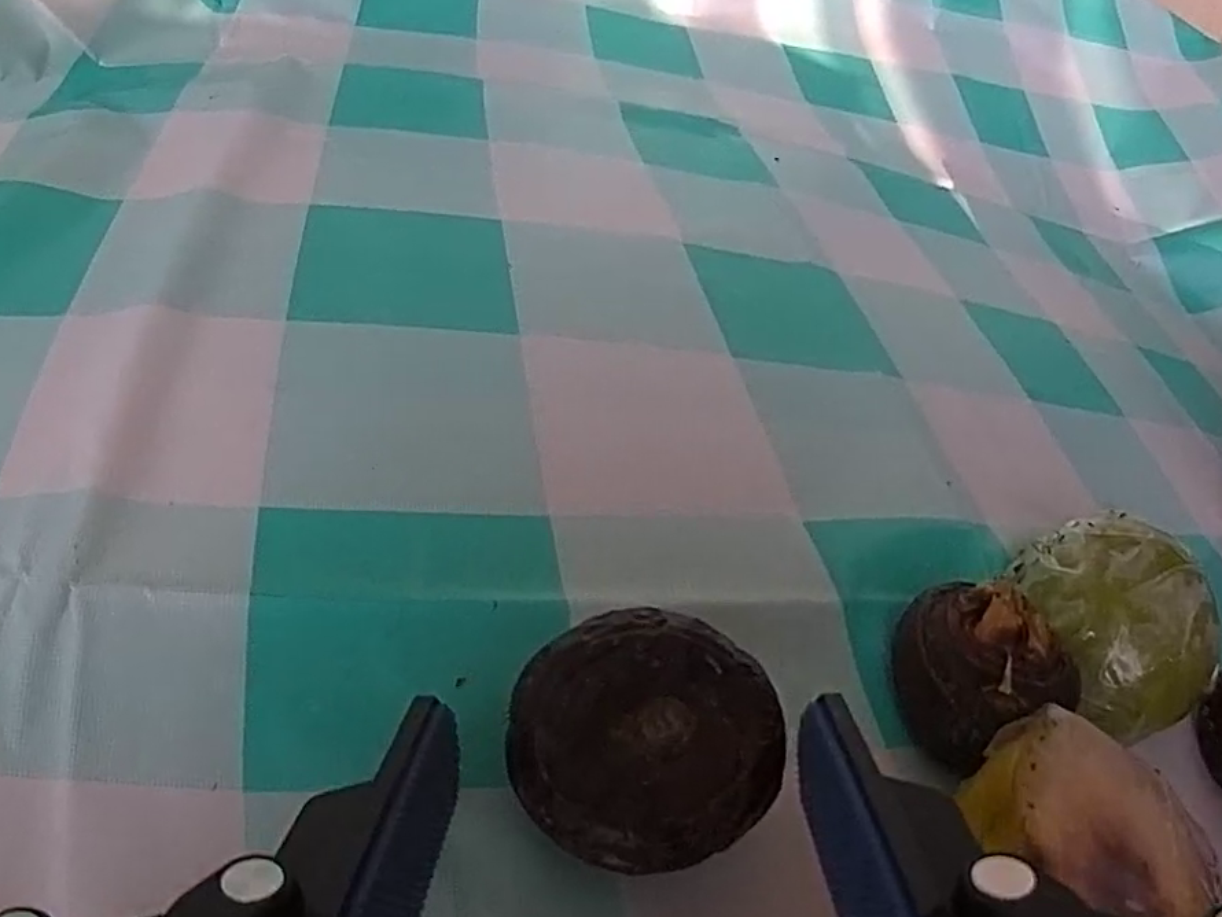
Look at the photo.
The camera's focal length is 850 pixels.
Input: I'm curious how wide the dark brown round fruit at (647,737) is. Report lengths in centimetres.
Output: 3.9 centimetres
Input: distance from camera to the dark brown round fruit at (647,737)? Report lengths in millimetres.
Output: 112 millimetres
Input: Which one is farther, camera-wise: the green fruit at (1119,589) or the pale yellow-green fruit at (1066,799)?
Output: the green fruit
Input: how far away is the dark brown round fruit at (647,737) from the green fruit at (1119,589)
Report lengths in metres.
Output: 0.115 metres
